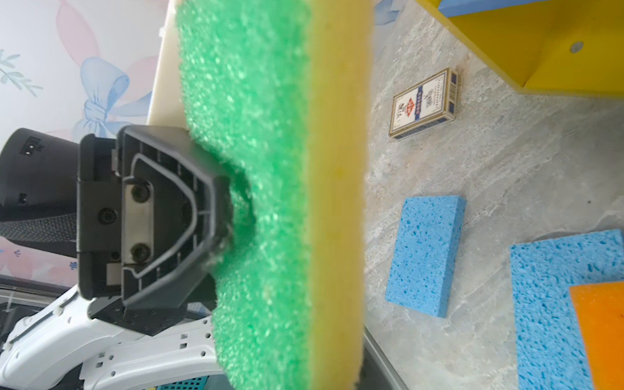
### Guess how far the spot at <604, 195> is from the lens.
about 279 millimeters

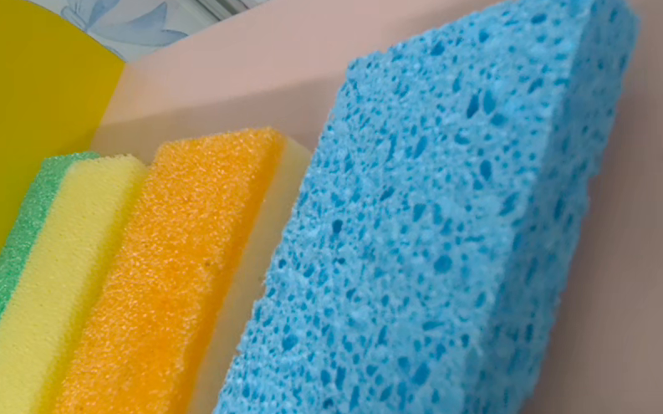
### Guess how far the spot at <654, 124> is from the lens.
about 111 millimeters

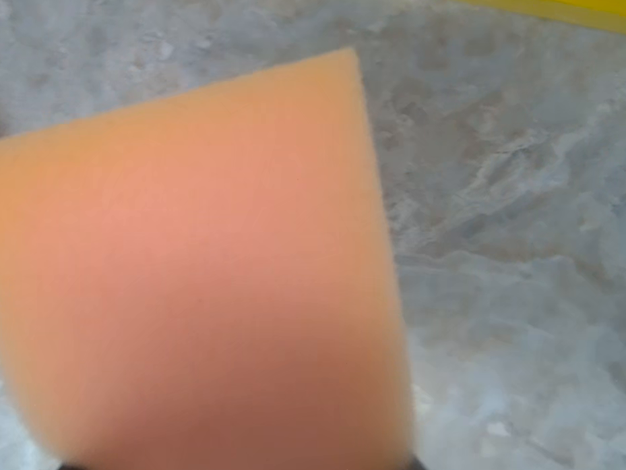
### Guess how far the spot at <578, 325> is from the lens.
about 195 millimeters

